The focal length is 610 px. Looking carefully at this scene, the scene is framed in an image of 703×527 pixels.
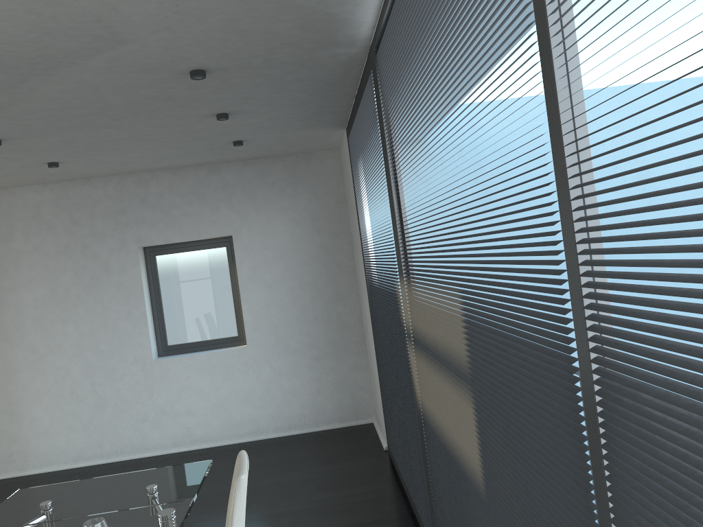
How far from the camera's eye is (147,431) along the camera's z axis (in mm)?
5826

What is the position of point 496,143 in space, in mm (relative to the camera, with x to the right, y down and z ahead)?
(351, -291, 1479)

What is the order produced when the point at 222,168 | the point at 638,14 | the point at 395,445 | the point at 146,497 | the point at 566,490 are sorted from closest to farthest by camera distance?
the point at 638,14 < the point at 566,490 < the point at 146,497 < the point at 395,445 < the point at 222,168

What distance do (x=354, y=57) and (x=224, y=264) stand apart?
10.9 ft

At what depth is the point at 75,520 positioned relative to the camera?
2.46m

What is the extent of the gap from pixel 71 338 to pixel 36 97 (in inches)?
125

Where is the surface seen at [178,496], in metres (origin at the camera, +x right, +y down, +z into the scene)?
(-0.73, 0.99, 2.58)

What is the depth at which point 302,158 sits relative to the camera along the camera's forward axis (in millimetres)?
5924

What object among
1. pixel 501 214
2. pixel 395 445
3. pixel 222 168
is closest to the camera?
pixel 501 214

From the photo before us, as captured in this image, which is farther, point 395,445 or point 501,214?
point 395,445

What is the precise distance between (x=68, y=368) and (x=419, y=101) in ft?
15.9

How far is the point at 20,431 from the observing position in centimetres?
574

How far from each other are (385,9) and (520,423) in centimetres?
183

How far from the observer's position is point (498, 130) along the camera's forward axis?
1451 mm

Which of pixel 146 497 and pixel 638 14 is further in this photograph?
pixel 146 497

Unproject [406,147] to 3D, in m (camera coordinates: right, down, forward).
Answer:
(0.24, -0.51, 2.65)

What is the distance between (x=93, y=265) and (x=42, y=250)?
496 mm

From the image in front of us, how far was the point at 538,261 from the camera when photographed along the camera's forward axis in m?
1.24

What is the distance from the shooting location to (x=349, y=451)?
5172 mm

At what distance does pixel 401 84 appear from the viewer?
8.10ft

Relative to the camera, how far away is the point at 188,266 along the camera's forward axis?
6.06 m

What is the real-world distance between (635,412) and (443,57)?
117 centimetres

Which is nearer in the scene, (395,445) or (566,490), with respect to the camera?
(566,490)
